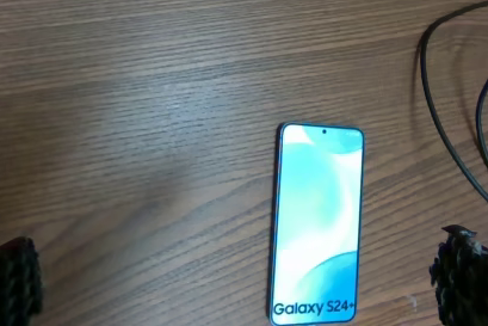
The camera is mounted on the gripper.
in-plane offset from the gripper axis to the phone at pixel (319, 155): right: 7.4 cm; down: 8.9 cm
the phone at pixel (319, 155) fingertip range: 22.7 cm
